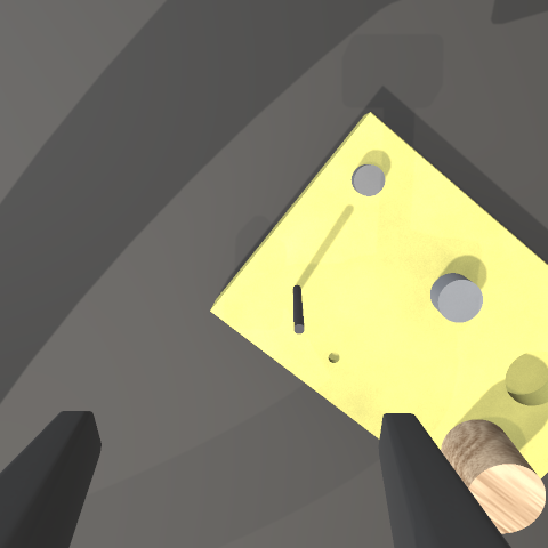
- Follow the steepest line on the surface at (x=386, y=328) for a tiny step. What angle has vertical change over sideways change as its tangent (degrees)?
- Approx. 0°
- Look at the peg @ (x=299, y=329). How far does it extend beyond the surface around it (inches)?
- Approx. 2.6 inches
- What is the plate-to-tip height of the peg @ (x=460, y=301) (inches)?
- Approx. 0.6 inches
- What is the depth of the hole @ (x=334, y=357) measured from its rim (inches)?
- Approx. 0.2 inches
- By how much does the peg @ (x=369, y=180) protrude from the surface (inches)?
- Approx. 0.4 inches
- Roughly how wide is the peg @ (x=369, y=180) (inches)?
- Approx. 0.6 inches
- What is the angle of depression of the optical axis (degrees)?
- Approx. 77°
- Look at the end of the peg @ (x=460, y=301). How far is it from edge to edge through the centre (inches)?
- Approx. 0.9 inches
